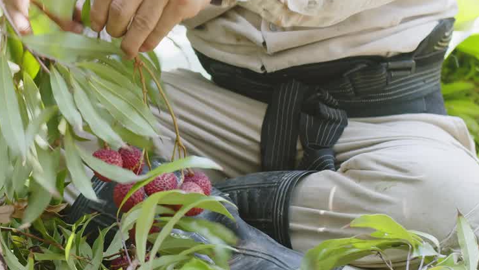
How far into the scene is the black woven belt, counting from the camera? 1016 mm.
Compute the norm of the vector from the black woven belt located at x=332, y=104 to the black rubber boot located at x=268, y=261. 242 mm.
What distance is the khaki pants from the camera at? 945 mm.
